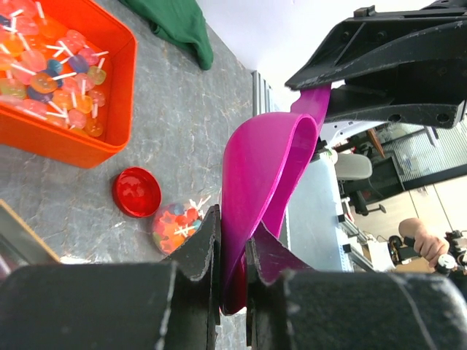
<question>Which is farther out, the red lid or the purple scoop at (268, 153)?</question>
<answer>the red lid</answer>
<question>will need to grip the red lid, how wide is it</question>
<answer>It measures about 6.4 centimetres.</answer>
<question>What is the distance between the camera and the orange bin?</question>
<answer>25.1 centimetres.</answer>
